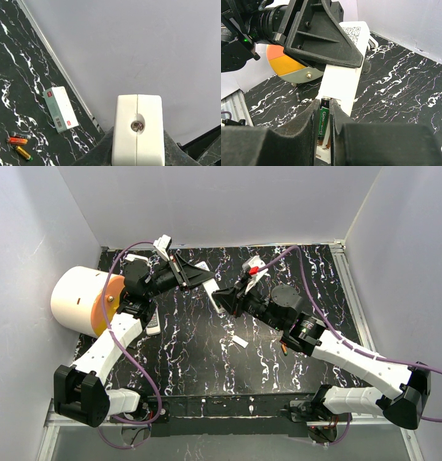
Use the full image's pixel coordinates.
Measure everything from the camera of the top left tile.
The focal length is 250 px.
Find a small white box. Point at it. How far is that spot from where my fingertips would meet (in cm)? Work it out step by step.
Where the fingertips would meet: at (139, 131), depth ≈ 14.9 cm
Small white box: at (60, 109), depth ≈ 62.3 cm
Ahead = object depth − fingertip depth = 62.3 − 14.9 = 47.4 cm
Right of the fingertips ≈ -20.5 cm
Down from the fingertips ≈ 0.1 cm
Straight-line distance = √(ahead² + right² + down²) = √(47.4² + (-20.5)² + 0.1²) = 51.6 cm
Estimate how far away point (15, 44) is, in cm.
60.3
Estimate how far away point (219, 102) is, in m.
0.787
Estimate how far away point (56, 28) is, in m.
0.764
